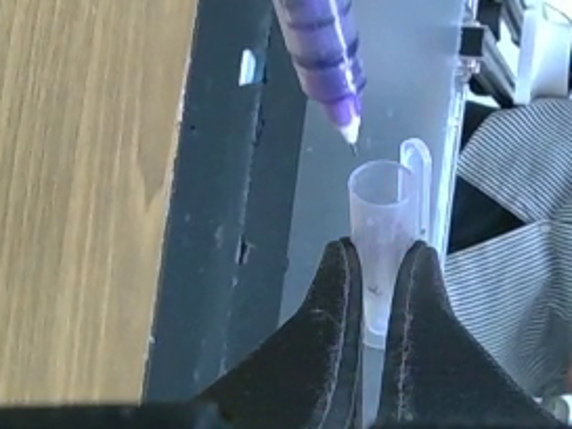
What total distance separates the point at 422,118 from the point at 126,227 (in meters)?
0.446

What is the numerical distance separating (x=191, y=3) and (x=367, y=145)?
0.859 ft

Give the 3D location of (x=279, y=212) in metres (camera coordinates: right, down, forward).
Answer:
(-0.002, -0.002, 0.448)

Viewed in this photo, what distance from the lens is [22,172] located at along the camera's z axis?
26.4 centimetres

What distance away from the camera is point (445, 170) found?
82.7 cm

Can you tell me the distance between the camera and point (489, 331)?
1071mm

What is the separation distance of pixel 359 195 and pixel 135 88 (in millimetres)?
194

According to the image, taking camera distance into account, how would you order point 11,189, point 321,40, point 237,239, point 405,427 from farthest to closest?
1. point 237,239
2. point 11,189
3. point 321,40
4. point 405,427

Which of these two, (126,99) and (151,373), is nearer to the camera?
(126,99)

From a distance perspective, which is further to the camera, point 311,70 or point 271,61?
point 271,61

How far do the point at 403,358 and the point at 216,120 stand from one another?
0.951 ft

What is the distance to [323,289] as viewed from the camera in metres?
0.121

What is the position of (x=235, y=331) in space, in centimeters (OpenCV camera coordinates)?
(-2.3, 5.7, 41.9)

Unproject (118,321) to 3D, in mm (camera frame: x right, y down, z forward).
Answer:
(-61, 39, 324)

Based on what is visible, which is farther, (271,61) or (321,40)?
(271,61)

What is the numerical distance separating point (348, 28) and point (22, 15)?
17.5cm

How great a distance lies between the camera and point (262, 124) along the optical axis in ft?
1.362

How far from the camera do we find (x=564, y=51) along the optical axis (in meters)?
1.044

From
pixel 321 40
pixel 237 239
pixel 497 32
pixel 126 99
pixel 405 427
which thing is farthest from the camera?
pixel 497 32

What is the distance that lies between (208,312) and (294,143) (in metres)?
0.112

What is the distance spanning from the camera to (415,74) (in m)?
0.684

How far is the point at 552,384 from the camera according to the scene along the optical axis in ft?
3.534

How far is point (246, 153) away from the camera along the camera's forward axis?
40.3 centimetres
